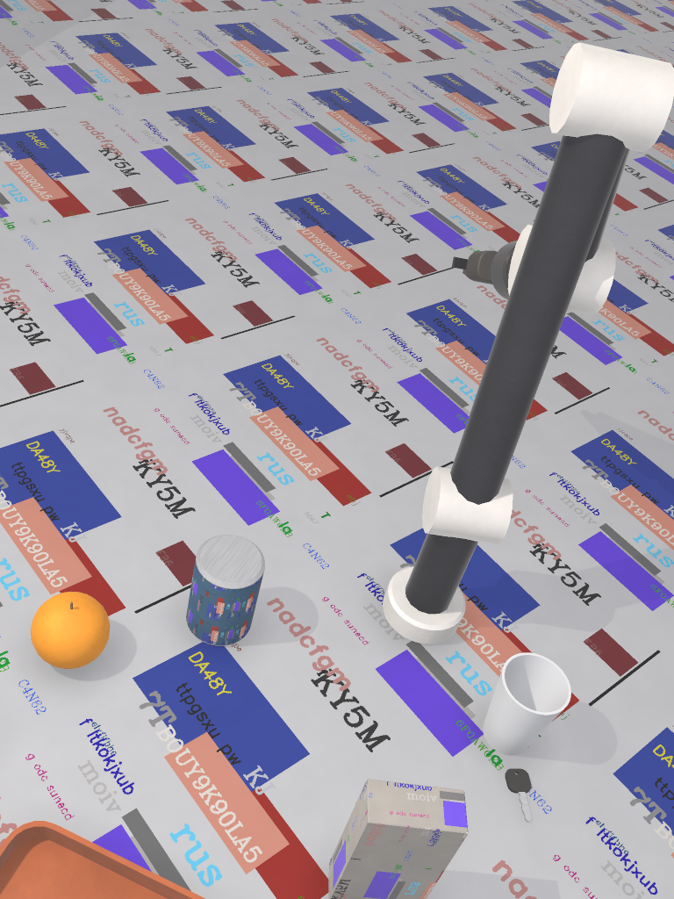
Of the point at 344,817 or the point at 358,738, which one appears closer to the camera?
the point at 344,817

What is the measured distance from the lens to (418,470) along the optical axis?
135.7 centimetres

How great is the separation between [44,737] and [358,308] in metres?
0.902

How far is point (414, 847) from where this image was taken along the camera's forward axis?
817 mm

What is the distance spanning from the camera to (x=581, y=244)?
85.3cm

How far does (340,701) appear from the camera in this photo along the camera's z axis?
3.470 ft

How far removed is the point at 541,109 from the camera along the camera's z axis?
243.6cm

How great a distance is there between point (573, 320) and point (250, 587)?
95.6 cm

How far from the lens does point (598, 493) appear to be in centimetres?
140.0

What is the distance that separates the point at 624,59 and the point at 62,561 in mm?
781

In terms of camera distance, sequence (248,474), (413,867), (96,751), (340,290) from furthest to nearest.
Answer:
(340,290), (248,474), (96,751), (413,867)

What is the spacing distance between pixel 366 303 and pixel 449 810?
0.992 m

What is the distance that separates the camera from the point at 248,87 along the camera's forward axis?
216.9 centimetres

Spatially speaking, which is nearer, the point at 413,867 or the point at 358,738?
the point at 413,867

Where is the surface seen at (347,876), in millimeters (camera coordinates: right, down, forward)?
(9, 377, 856)

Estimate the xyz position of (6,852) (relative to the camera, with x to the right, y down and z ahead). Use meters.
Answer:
(-0.291, 0.355, 0.854)

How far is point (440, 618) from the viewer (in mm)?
1126

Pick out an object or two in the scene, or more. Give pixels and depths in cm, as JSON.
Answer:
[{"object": "box", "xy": [397, 841], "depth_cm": 81.0}, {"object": "key", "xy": [519, 787], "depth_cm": 102.2}]
